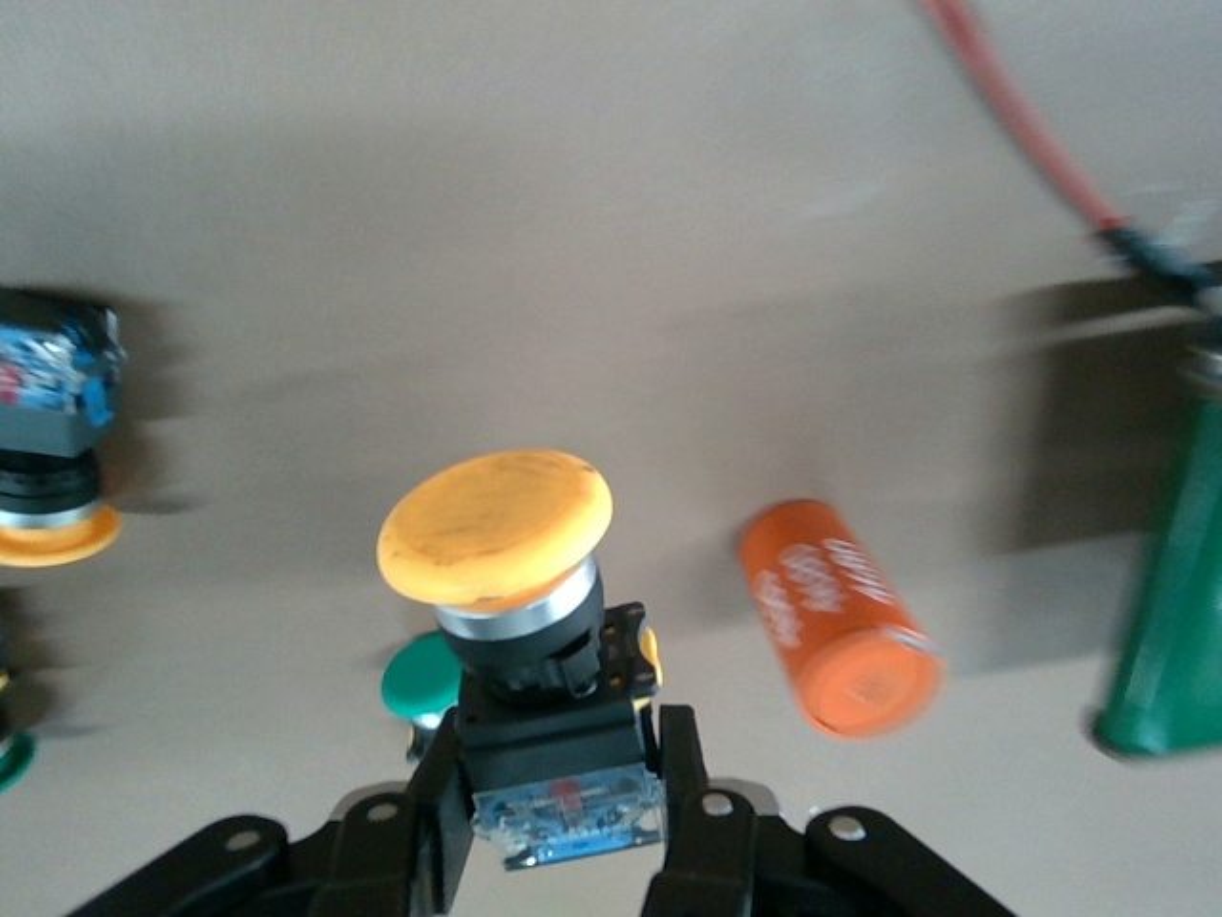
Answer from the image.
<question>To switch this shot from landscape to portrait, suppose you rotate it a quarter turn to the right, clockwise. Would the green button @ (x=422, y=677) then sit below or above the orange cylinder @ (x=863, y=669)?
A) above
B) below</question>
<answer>A)</answer>
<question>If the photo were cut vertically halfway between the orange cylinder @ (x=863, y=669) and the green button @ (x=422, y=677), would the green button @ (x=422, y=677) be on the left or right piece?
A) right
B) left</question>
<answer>B)</answer>
